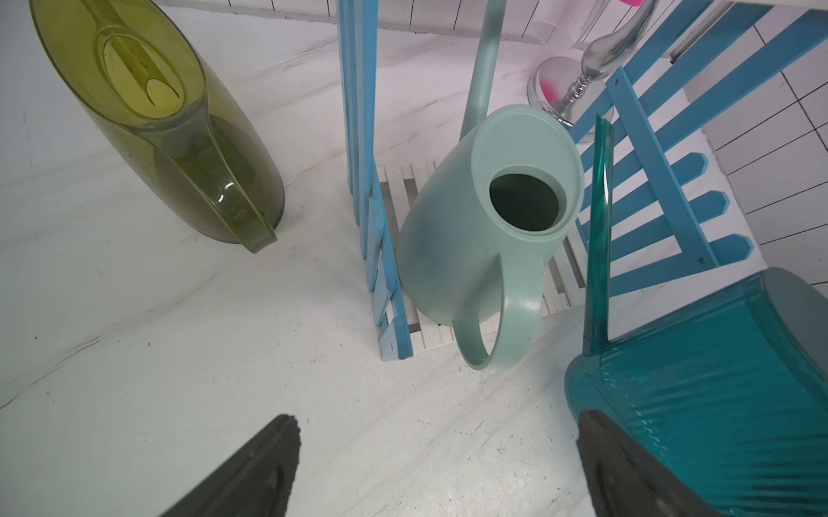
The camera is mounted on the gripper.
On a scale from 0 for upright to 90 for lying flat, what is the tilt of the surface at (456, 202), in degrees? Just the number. 15
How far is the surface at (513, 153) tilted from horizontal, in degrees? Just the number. 13
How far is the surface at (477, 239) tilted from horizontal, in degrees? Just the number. 75
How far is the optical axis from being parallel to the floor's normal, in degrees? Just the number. 20
